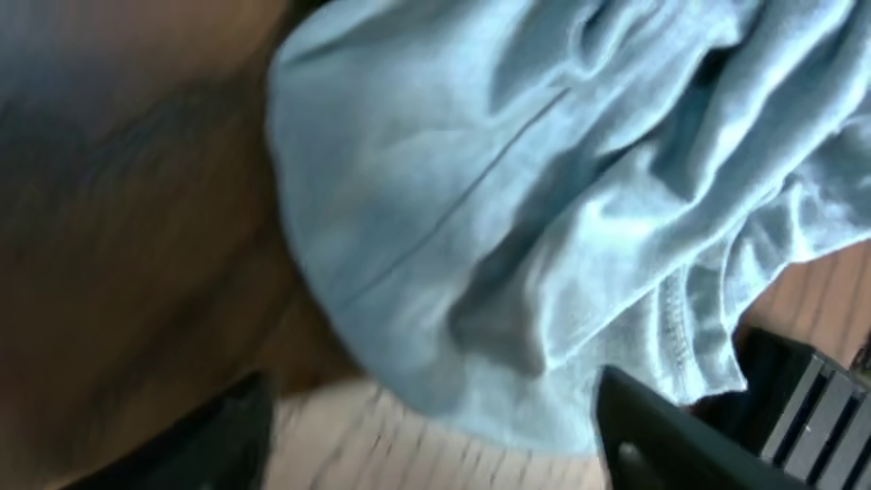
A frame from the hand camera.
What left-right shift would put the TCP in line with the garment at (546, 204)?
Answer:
3.0 centimeters right
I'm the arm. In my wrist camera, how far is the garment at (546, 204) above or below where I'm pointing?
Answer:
3.2 centimeters up
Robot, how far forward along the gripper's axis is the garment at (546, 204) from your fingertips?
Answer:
4.0 centimeters
